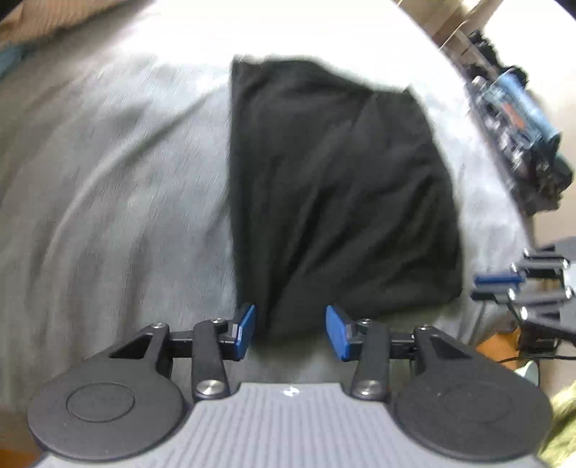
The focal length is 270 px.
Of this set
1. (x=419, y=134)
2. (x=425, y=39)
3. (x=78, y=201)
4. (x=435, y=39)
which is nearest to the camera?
(x=78, y=201)

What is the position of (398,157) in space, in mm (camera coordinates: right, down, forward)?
(107, -89, 237)

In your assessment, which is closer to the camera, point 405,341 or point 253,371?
point 405,341

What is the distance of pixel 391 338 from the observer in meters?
0.091

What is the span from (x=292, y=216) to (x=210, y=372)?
134 mm

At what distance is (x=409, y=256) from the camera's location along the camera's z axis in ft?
0.678

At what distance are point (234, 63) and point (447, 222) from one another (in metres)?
0.271

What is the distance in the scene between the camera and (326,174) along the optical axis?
0.674ft

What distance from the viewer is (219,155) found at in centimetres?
19.2

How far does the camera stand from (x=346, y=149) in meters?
0.220

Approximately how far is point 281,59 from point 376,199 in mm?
191

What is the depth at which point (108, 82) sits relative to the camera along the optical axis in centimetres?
18.2

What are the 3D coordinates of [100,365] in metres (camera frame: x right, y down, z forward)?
(-0.058, 0.036, 0.061)

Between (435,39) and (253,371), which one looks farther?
(435,39)

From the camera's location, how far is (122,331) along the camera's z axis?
0.138 meters

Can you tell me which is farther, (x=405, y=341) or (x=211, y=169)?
(x=211, y=169)

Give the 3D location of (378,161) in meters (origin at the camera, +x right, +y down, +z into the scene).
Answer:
(0.081, -0.078, 0.226)

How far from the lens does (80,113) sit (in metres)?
0.164

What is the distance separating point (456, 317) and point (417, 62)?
49.8 cm

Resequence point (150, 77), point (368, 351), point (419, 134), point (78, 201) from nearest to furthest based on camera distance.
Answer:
point (368, 351) → point (78, 201) → point (150, 77) → point (419, 134)

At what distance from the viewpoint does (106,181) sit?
159mm

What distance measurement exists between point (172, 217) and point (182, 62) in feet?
0.606

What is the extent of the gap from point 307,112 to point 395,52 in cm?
35.6
